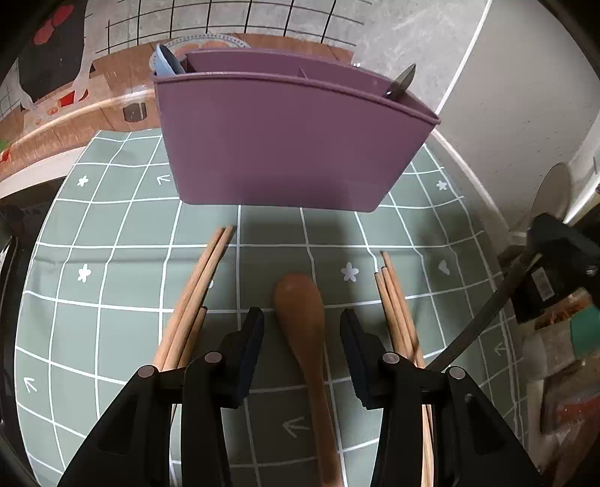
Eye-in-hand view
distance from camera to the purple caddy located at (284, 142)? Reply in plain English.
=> The z-distance from the camera to the purple caddy located at (284, 142) is 13.1 centimetres.
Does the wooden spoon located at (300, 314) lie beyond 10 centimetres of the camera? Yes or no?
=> Yes
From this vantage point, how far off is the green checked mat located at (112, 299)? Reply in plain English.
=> The green checked mat located at (112, 299) is at a depth of 11.2 centimetres.
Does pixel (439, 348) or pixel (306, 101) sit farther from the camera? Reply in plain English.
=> Of pixel (439, 348) and pixel (306, 101), the one with the larger depth is pixel (439, 348).
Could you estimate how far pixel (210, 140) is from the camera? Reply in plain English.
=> Relative to the camera, pixel (210, 140) sits at a depth of 12.0 centimetres.
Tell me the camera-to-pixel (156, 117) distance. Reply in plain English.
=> The distance between the lens and pixel (156, 117) is 19.6 centimetres.
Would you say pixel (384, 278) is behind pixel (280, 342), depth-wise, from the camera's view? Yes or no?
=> Yes
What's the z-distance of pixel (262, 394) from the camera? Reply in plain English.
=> Seen from the camera, pixel (262, 394) lies at a depth of 10.9 centimetres.
